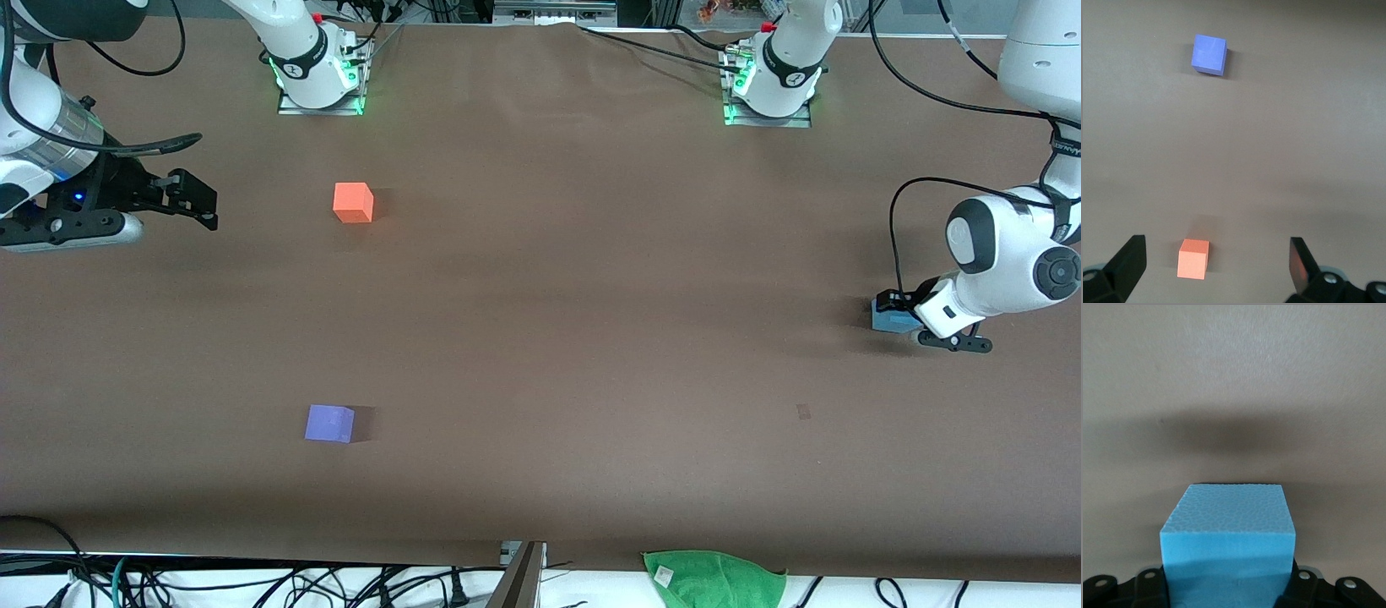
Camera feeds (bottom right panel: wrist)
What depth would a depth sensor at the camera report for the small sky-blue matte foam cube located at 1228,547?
approx. 4.4 inches
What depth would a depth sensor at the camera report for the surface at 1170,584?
approx. 4.7 inches
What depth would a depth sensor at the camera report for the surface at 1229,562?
approx. 4.5 inches
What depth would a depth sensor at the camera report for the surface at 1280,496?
approx. 5.6 inches
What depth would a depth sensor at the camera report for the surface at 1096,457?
approx. 6.2 inches
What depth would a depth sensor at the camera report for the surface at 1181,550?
approx. 4.4 inches
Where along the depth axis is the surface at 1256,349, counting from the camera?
approx. 5.3 inches
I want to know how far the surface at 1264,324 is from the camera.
approx. 5.2 inches
